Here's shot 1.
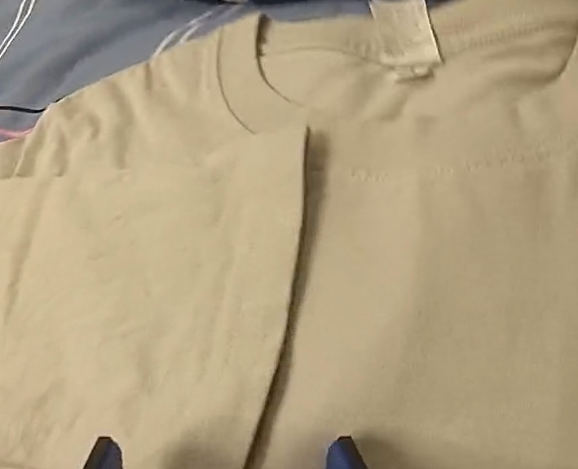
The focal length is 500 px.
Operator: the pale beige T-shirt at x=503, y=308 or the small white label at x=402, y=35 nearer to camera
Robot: the pale beige T-shirt
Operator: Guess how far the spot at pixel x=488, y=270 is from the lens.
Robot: approximately 13.1 cm
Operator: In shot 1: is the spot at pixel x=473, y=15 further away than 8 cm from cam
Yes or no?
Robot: yes
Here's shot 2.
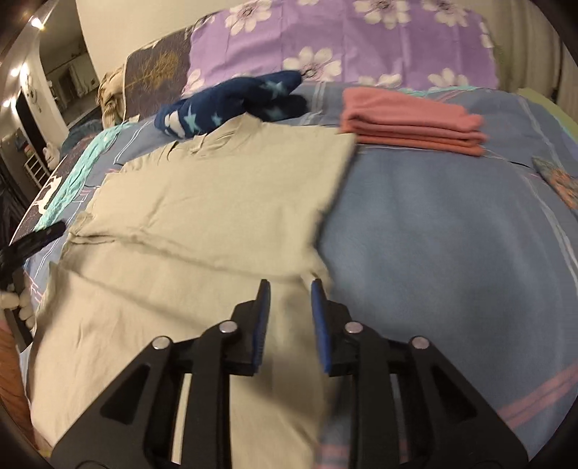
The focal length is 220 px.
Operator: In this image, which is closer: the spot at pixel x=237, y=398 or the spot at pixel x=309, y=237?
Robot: the spot at pixel x=237, y=398
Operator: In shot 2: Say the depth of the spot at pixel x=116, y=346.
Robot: approximately 11.8 cm
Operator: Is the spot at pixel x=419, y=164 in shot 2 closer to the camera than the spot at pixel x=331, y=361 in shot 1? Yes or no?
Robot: no
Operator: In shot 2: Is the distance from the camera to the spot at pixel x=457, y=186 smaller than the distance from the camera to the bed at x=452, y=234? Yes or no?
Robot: no
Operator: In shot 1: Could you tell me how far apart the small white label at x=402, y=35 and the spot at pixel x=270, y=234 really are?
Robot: approximately 10.5 cm
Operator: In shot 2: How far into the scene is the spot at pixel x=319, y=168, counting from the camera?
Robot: approximately 20.5 cm
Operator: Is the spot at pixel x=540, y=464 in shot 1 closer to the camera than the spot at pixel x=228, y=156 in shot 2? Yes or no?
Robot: yes
